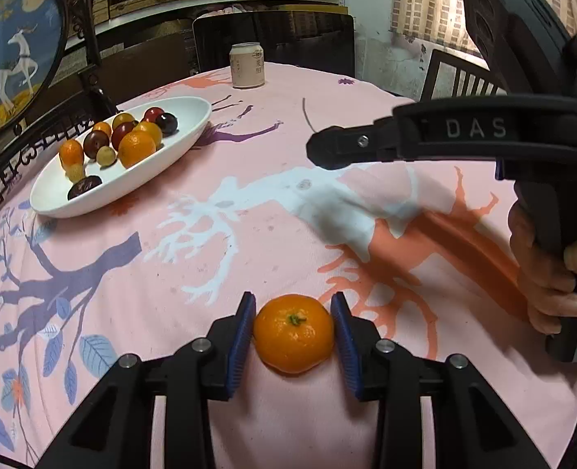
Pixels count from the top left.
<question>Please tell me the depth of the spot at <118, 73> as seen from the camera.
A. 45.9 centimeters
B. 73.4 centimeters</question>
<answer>B</answer>
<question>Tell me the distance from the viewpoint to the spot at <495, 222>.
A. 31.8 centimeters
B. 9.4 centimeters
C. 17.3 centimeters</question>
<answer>C</answer>
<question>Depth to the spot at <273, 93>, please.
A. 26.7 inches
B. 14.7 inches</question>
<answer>B</answer>
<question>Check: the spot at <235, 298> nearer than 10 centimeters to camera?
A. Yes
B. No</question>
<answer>B</answer>
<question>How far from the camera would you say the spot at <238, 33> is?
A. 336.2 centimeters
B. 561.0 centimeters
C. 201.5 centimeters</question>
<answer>C</answer>
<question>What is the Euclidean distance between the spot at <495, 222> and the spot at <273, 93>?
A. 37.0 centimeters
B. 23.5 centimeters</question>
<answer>A</answer>
